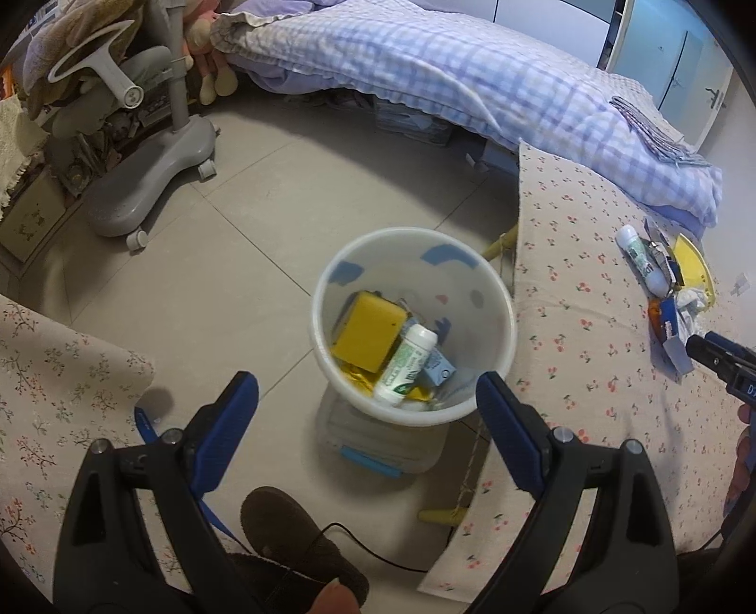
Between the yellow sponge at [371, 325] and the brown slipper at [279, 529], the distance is 32.7 cm.
